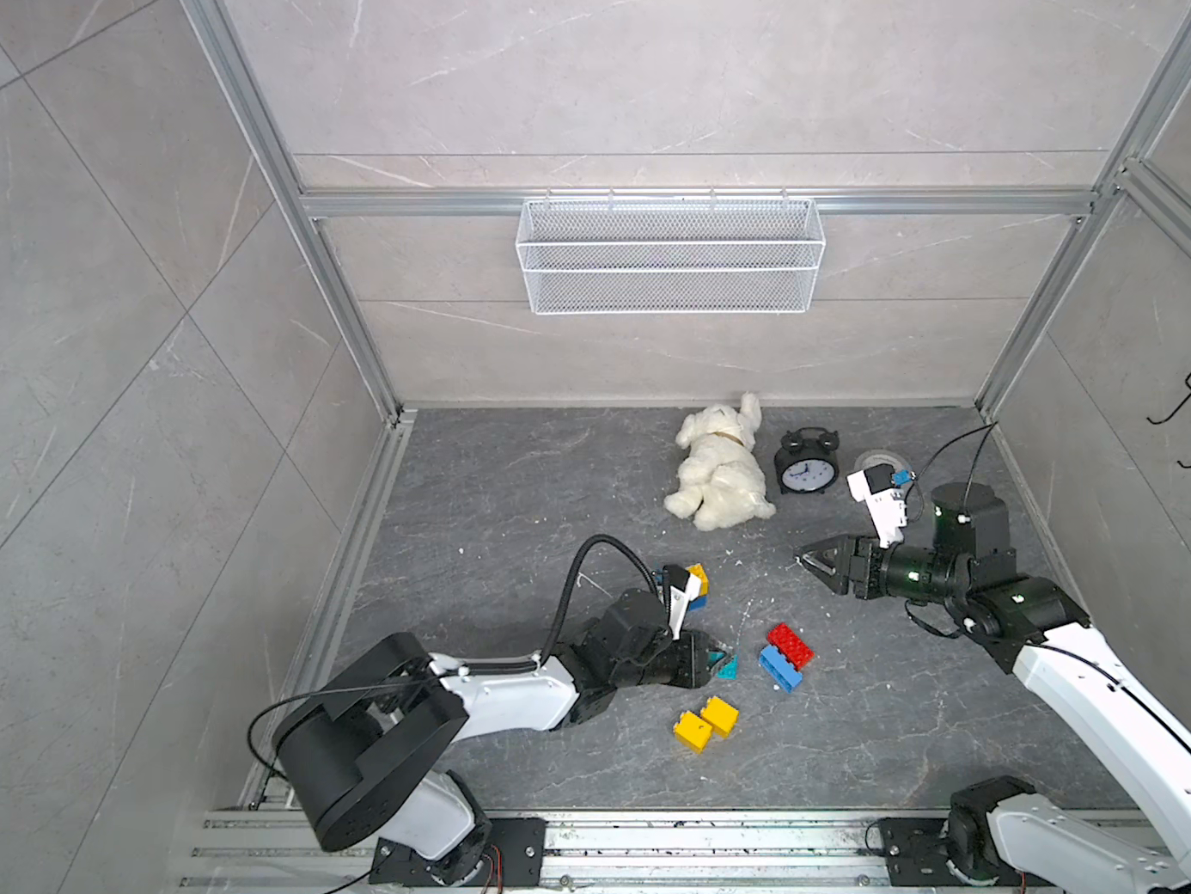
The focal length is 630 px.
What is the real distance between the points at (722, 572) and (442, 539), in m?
0.47
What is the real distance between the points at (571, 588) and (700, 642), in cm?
17.7
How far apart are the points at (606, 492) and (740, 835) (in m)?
0.56
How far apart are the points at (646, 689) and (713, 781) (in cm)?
14.6
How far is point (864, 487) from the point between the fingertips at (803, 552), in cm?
11.2
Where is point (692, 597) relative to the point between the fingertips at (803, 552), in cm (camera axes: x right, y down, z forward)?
-13.2, 6.4, 4.4
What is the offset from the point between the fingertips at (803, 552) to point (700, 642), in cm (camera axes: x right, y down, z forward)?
-12.5, 10.7, -0.8
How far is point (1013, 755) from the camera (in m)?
0.83
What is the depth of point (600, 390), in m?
1.25
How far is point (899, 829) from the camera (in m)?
0.76
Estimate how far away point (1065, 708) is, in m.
0.51
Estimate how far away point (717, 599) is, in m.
0.97
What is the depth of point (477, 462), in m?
1.15
